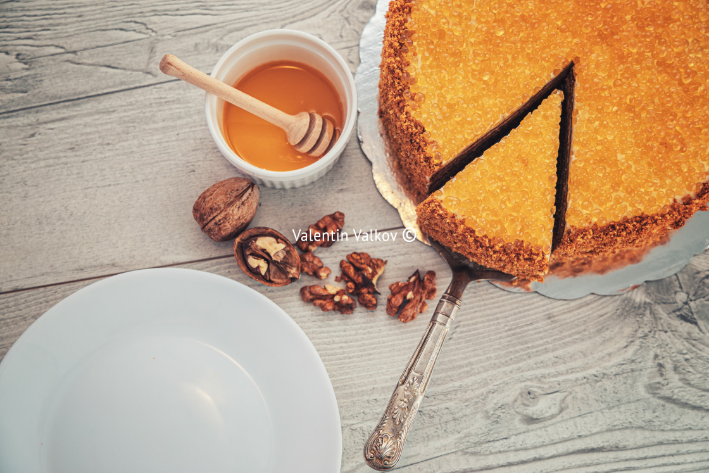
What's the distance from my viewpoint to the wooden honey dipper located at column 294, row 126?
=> 0.258 m
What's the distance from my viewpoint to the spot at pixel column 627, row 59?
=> 0.247 m
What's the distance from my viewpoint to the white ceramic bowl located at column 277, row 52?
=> 0.274 m
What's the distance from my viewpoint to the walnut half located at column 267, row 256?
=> 0.276 m
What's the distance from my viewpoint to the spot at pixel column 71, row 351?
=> 0.254 m
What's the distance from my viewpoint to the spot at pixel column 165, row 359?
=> 0.266 m
